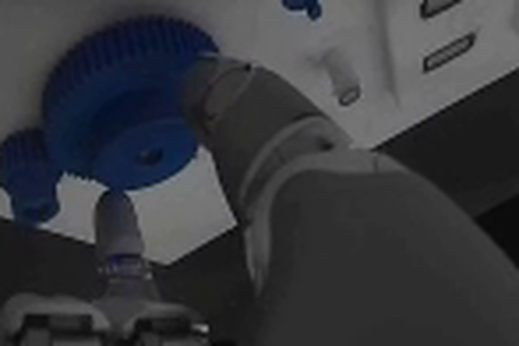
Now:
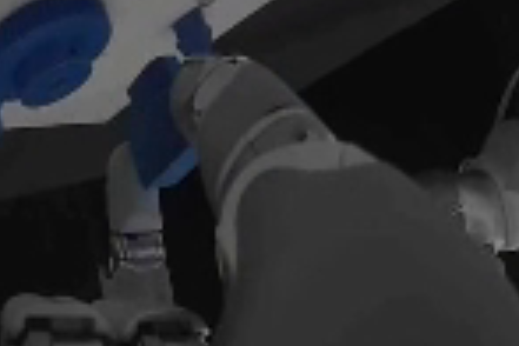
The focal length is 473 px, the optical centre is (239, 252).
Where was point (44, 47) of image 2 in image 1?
[137, 95]
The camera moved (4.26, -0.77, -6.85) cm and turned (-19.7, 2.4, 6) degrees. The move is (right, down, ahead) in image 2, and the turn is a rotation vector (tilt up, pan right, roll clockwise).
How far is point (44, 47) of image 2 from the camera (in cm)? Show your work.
In image 1: (137, 95)
Lens distortion: too large to triangulate
Depth by eye ≈ 18.2 cm
